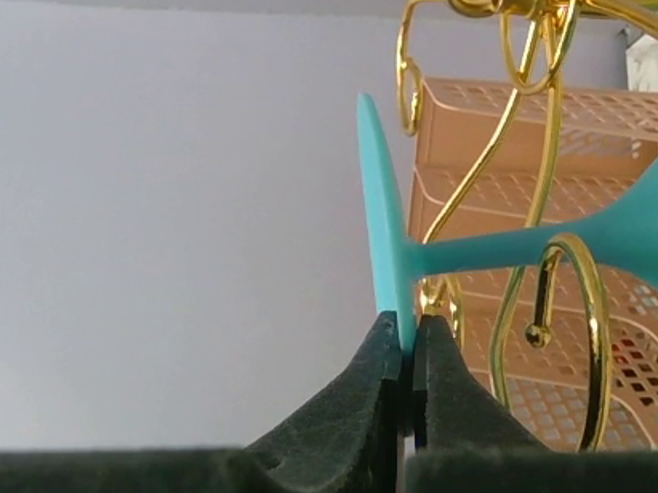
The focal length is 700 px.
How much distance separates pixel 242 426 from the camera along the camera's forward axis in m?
0.74

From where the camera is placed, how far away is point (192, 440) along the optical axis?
0.73 m

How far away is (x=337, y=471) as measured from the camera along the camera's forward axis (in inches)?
2.71

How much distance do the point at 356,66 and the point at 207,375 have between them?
37.7 cm

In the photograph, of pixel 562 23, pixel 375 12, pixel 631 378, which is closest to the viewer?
pixel 562 23

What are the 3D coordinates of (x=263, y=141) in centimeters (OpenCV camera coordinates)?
(-6.9, -11.5, 78.3)

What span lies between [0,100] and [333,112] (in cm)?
34.4

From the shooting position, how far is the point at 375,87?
2.621 feet

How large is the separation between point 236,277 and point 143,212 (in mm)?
118

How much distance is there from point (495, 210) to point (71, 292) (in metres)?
0.44

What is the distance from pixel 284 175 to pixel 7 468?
74.8cm

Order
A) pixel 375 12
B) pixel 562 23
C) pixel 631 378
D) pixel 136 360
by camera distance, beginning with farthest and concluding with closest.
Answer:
pixel 375 12 > pixel 136 360 > pixel 631 378 > pixel 562 23

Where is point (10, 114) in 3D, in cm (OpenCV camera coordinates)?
(-32.6, -13.8, 77.9)

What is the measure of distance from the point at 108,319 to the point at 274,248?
180mm

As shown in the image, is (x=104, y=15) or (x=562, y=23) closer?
(x=562, y=23)

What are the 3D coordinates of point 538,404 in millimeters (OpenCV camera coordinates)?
(219, 165, 702)

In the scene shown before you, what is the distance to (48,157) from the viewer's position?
774mm

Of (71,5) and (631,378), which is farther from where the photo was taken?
(71,5)

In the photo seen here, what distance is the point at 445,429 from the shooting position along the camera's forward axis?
0.08 m

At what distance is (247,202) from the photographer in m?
0.77

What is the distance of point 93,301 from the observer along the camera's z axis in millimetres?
752

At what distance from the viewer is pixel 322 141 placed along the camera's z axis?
2.578 feet

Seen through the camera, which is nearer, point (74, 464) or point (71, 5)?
point (74, 464)
